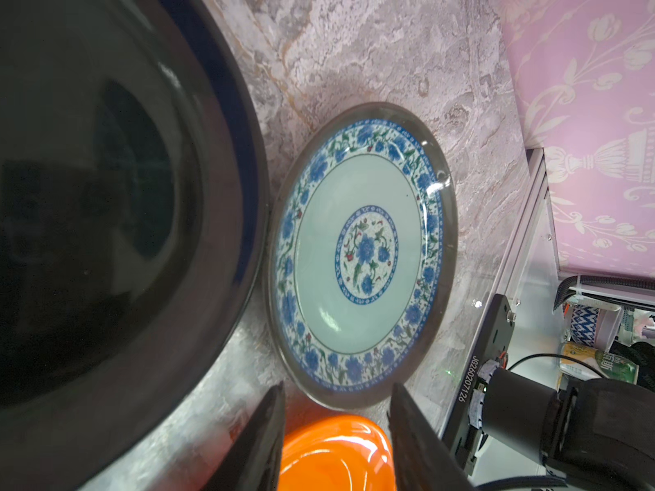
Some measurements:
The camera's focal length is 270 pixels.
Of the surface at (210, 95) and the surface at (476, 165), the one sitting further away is the surface at (476, 165).
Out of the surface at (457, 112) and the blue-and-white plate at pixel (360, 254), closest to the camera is the blue-and-white plate at pixel (360, 254).
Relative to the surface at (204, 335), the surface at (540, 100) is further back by 24.2 centimetres.
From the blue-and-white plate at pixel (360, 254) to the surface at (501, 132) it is 23.1 centimetres.
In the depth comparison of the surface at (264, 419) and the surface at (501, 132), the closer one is the surface at (264, 419).
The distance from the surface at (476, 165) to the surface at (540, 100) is 19.0 centimetres.
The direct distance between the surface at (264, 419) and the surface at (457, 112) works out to 23.4 centimetres.
